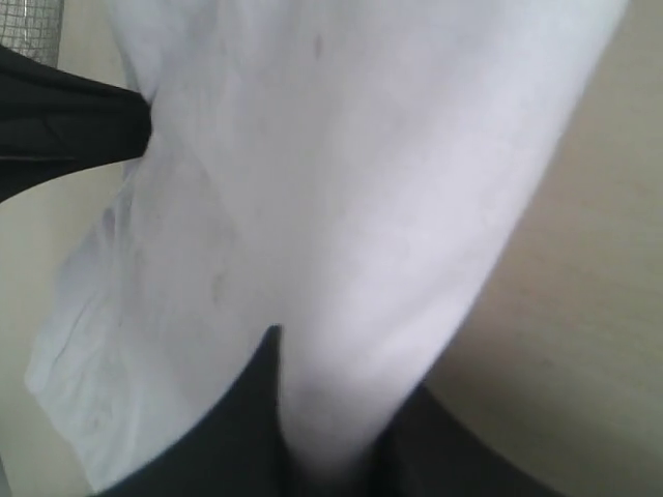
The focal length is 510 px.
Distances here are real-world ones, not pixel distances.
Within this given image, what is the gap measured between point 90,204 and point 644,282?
306mm

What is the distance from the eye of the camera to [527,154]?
0.094 meters

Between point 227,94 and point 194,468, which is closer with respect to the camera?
point 194,468

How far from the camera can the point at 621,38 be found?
8.3 centimetres

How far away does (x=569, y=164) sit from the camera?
9.0cm

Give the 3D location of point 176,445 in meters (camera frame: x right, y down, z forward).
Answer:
(-0.021, 0.030, 0.070)

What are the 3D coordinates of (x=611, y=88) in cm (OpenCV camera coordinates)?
(4.6, -2.3, 8.4)

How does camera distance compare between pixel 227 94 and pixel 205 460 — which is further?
pixel 227 94

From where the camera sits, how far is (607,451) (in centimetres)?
8.6

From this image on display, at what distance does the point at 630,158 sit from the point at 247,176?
111 millimetres

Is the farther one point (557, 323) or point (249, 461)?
point (557, 323)

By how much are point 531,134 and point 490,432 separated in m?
0.059

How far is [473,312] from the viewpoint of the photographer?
10.5cm

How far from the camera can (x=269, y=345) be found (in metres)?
0.103

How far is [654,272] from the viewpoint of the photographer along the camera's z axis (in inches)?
3.15

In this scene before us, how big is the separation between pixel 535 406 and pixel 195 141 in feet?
0.475

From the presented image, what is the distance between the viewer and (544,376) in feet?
0.310
